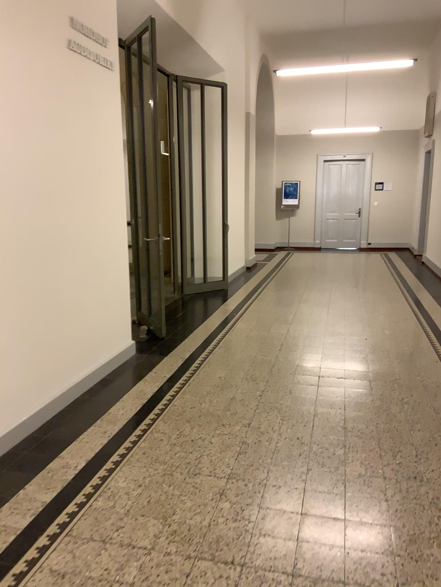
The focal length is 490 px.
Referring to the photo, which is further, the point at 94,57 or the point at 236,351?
the point at 236,351

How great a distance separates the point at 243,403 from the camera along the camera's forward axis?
11.5 ft

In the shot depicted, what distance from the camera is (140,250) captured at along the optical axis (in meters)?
4.60

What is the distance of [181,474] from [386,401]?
1.67 m

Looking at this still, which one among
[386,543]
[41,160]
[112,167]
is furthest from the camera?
[112,167]

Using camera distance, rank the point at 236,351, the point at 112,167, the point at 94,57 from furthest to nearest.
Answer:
the point at 236,351
the point at 112,167
the point at 94,57

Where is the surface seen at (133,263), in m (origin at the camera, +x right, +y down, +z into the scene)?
(-0.81, -0.22, 4.58)

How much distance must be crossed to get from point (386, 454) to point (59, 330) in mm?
2255

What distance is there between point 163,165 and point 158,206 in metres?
0.42

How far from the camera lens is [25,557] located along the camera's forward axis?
203 centimetres

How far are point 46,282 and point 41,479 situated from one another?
4.12 ft

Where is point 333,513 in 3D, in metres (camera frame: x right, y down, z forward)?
(0.53, 1.07, 2.31)

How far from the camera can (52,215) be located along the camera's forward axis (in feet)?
10.8

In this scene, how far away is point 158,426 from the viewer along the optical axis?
3172mm

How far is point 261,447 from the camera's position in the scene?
114 inches

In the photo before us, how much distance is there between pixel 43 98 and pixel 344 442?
112 inches

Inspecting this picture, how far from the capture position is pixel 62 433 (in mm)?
3055

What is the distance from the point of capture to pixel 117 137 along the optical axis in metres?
4.24

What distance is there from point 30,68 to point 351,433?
2.99 m

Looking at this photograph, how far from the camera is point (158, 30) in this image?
4605 millimetres

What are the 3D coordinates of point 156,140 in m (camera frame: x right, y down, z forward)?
(-0.61, -1.42, 4.73)

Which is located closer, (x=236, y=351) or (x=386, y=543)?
(x=386, y=543)

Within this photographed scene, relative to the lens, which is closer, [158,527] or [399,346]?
[158,527]
